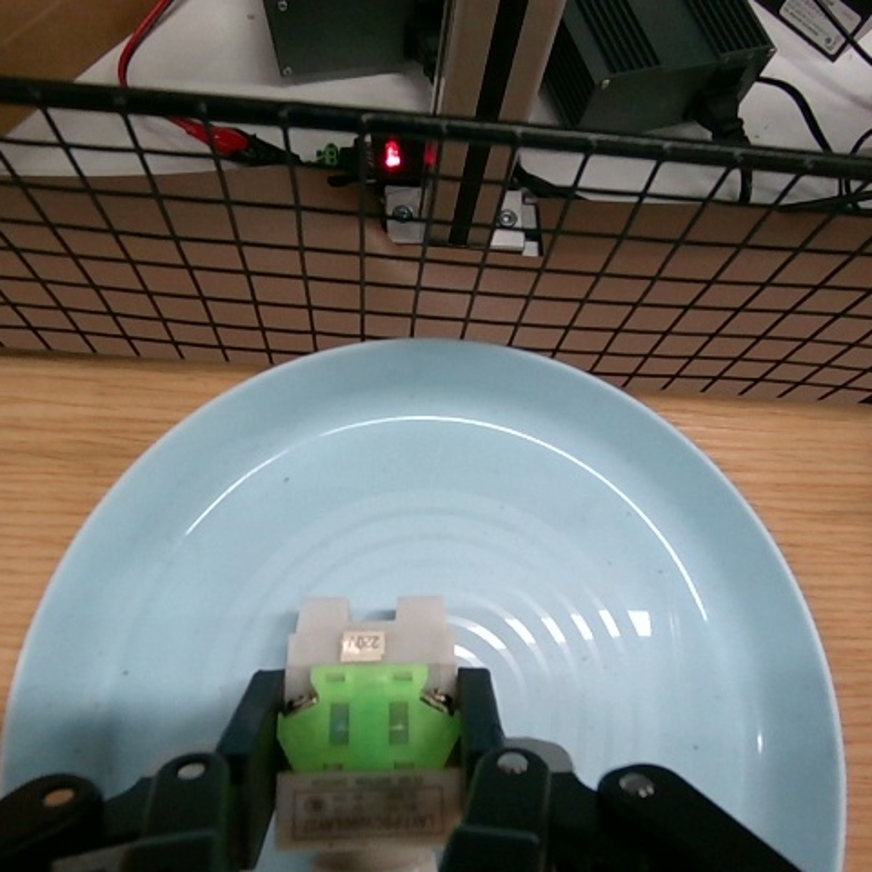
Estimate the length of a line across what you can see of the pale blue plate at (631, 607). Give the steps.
Physical size ≈ 17.9 cm
Edges: (69, 549), (810, 624)
Size in pixels = sqrt((810 - 69)^2 + (624 - 549)^2) = 745 px
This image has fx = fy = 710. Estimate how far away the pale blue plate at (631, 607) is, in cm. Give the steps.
Depth = focal length * physical size / size in pixels = 710 * 17.9 / 745 = 17.1 cm
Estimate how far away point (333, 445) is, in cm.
18.9
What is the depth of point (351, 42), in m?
0.422
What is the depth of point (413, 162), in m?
0.403
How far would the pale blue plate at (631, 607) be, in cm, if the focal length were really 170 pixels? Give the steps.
Depth = focal length * physical size / size in pixels = 170 * 17.9 / 745 = 4.1 cm
